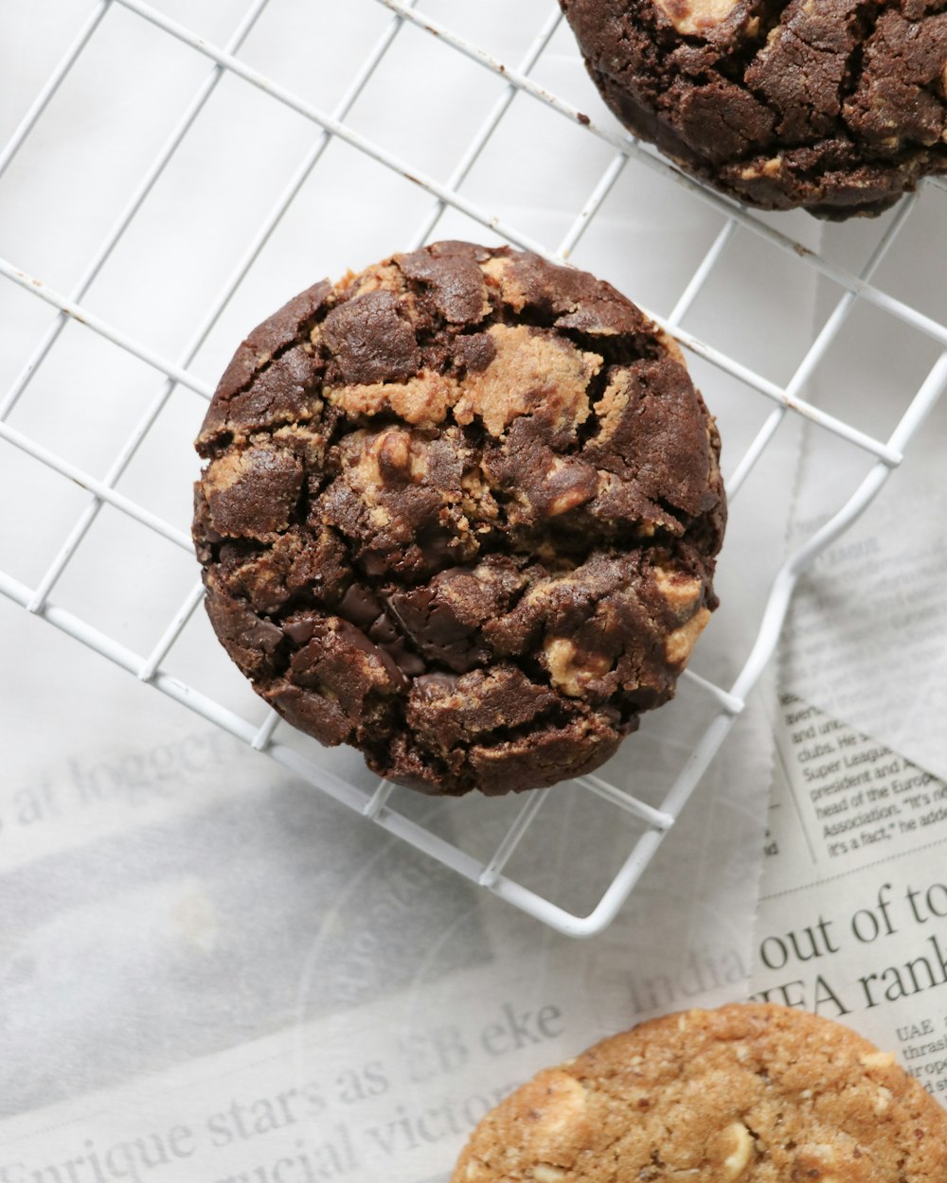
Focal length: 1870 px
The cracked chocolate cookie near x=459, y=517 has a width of 0.08 m.
